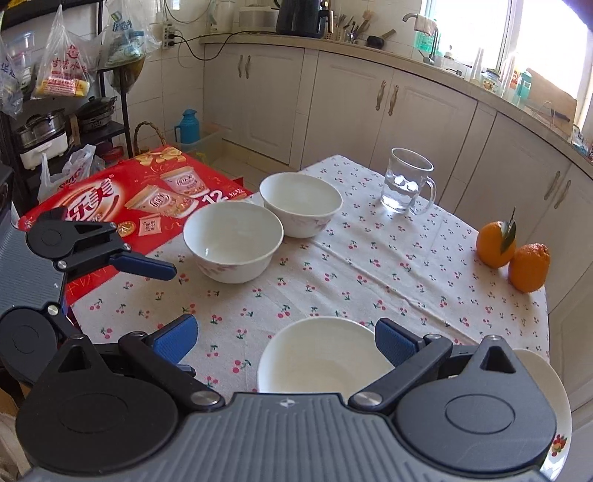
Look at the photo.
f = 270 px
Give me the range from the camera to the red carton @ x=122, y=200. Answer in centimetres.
44.2 cm.
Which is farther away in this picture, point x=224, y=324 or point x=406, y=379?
Point x=224, y=324.
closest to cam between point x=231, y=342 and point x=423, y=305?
Point x=231, y=342.
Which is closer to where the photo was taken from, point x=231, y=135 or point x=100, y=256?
Point x=100, y=256.
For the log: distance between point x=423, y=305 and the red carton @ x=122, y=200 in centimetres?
52.1 cm.
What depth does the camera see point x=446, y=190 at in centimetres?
104.2 cm.
